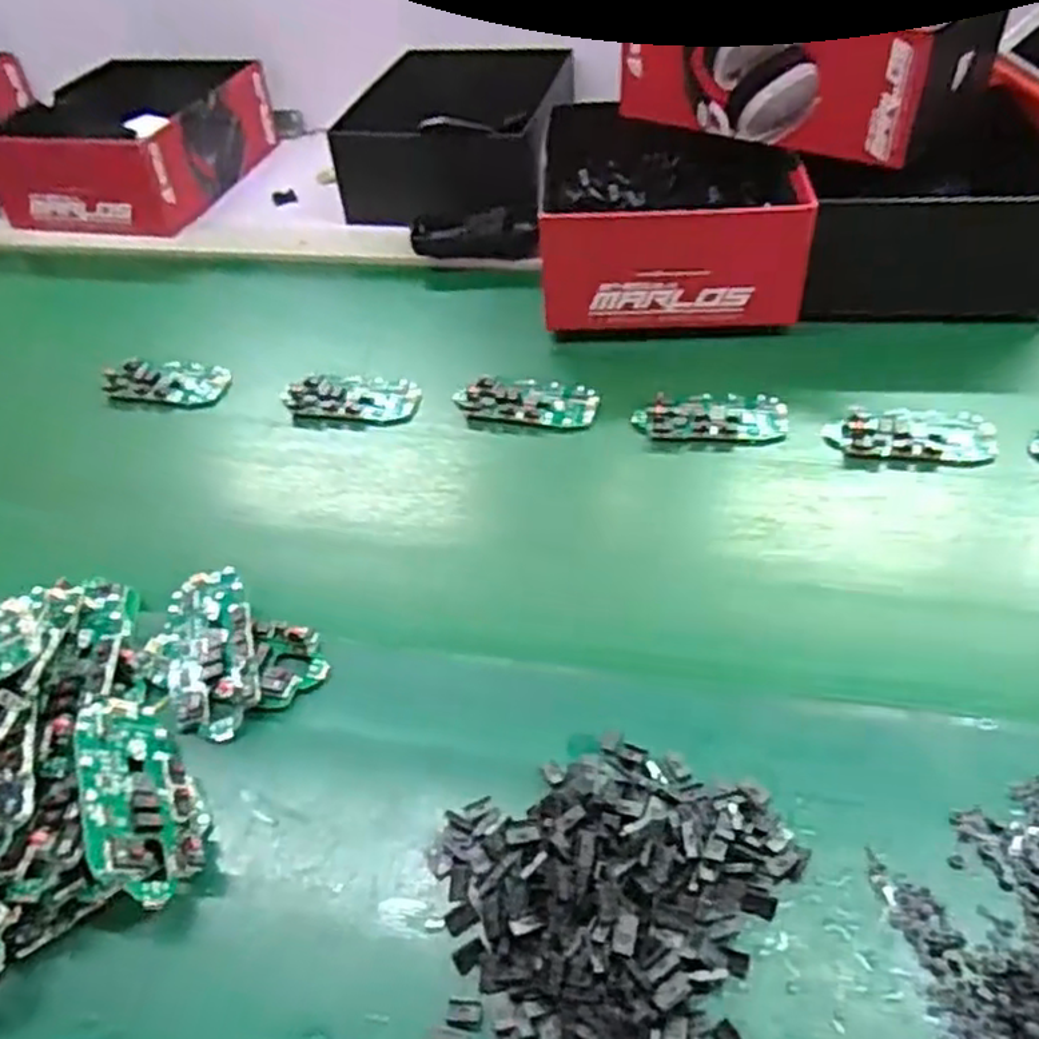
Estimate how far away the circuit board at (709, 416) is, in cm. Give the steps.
Endpoints: (629, 419), (789, 419)
Real size ≈ 10.6 cm
Apparent size = 789 - 629 = 160 px
Focal length ≈ 870 px
Depth = focal length · real size / apparent size = 870 · 10.6 / 160 = 57.6 cm
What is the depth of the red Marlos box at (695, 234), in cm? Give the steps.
Endpoints: (539, 215), (817, 215)
Real size ≈ 22.2 cm
Apparent size = 817 - 539 = 278 px
Depth = focal length · real size / apparent size = 870 · 22.2 / 278 = 69.5 cm
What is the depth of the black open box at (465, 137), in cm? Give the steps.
Endpoints: (326, 136), (544, 136)
Real size ≈ 21.0 cm
Apparent size = 544 - 326 = 218 px
Depth = focal length · real size / apparent size = 870 · 21.0 / 218 = 83.8 cm
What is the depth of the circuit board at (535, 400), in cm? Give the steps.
Endpoints: (453, 395), (597, 414)
Real size ≈ 10.2 cm
Apparent size = √((597 - 453)² + (414 - 395)²) = 145 px
Depth = focal length · real size / apparent size = 870 · 10.2 / 145 = 61.2 cm
